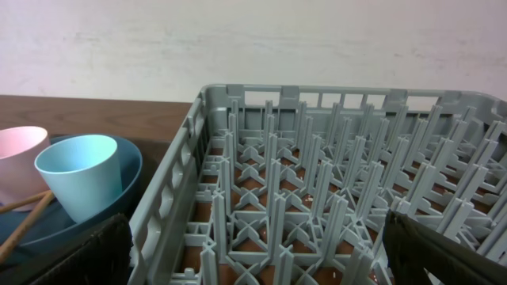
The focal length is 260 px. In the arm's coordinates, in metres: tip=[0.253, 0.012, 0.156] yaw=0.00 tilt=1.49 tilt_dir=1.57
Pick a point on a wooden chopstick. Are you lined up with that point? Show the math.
Wooden chopstick: at (18, 230)
Going straight down, the gripper lands: below the image
Error right in the image: about -0.203 m
Error up in the image: about 0.090 m
Image right, in the arm's axes = (cos(yaw), sin(yaw)) = (cos(0.00), sin(0.00)) = (1.000, 0.000)
Image up, in the arm's axes = (-sin(yaw), cos(yaw)) = (0.000, 1.000)
Move = error right * image right + error up * image up = -0.203 * (1.000, 0.000) + 0.090 * (0.000, 1.000) = (-0.203, 0.090) m
Goal = tip + move = (0.253, 0.012) + (-0.203, 0.090) = (0.050, 0.102) m
Length of the move = sqrt((-0.203)^2 + 0.090^2) = 0.222 m
Lined up (within 0.02 m)? 0.222 >= 0.02, so no
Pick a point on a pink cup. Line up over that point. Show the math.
Pink cup: at (24, 139)
Going straight down, the gripper lands: below the image
Error right in the image: about -0.277 m
Error up in the image: about 0.204 m
Image right, in the arm's axes = (cos(yaw), sin(yaw)) = (cos(0.00), sin(0.00)) = (1.000, 0.000)
Image up, in the arm's axes = (-sin(yaw), cos(yaw)) = (0.000, 1.000)
Move = error right * image right + error up * image up = -0.277 * (1.000, 0.000) + 0.204 * (0.000, 1.000) = (-0.277, 0.204) m
Goal = tip + move = (0.253, 0.012) + (-0.277, 0.204) = (-0.024, 0.216) m
Length of the move = sqrt((-0.277)^2 + 0.204^2) = 0.344 m
Lined up to begin with (within 0.02 m)? 0.344 >= 0.02, so no
